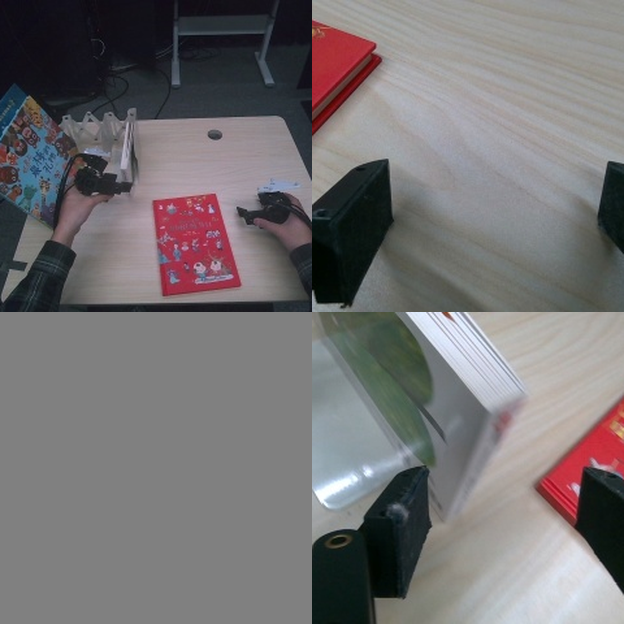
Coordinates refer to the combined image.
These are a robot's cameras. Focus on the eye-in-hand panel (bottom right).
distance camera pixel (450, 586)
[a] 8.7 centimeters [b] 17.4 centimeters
[b] 17.4 centimeters
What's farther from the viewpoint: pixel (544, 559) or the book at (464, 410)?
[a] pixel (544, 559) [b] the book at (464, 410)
[a] pixel (544, 559)
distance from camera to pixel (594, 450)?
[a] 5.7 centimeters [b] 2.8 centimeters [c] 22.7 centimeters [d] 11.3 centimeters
[c] 22.7 centimeters
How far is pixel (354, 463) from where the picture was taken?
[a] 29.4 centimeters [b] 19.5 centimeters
[b] 19.5 centimeters
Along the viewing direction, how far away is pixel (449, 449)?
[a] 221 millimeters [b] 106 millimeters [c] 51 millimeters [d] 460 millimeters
[b] 106 millimeters
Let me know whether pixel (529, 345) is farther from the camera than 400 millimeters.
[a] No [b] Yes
[a] No
